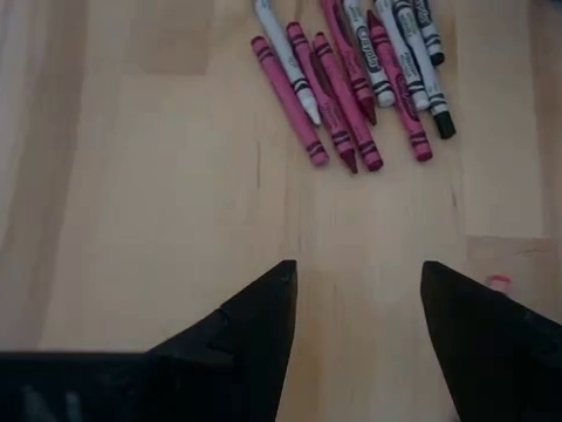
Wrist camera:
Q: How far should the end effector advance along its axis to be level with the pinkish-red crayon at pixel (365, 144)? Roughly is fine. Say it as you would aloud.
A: ten centimetres
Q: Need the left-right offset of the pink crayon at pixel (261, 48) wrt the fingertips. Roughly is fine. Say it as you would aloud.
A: left by five centimetres
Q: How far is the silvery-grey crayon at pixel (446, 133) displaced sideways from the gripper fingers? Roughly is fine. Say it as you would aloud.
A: right by five centimetres
